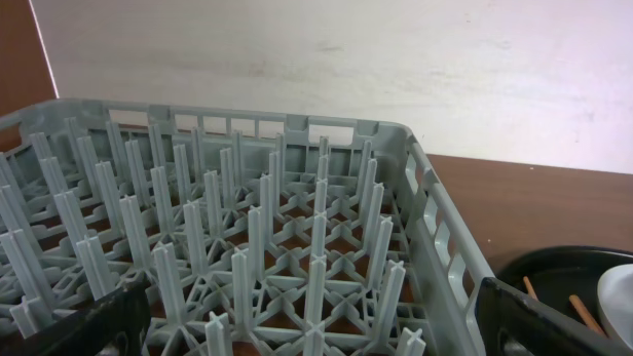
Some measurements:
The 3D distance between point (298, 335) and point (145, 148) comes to 36.0 centimeters.
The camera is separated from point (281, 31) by 55.1 centimeters.
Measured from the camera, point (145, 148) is 47.8 centimeters away.
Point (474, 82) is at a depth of 55.9 centimeters.
